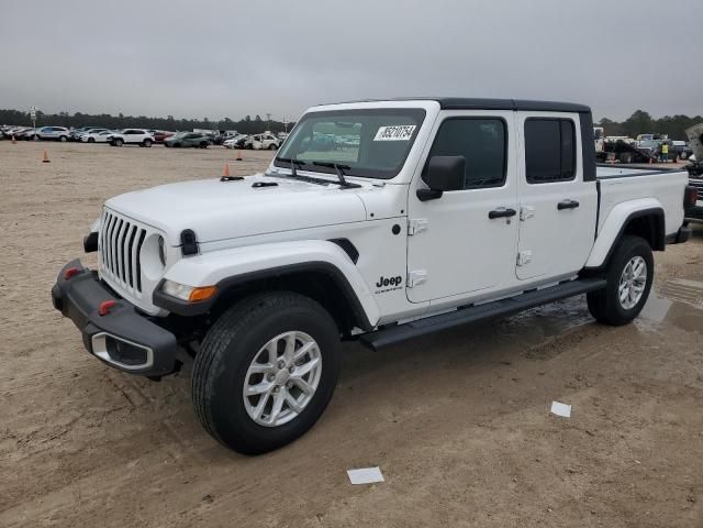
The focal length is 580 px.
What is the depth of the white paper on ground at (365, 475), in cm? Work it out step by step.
Edges: (348, 477), (382, 473)
Real size ~ 18.9 cm
Size in the image = sqrt((382 - 348)**2 + (477 - 473)**2) = 34 px
Depth = focal length * real size / size in the image = 580 * 18.9 / 34 = 322.4 cm
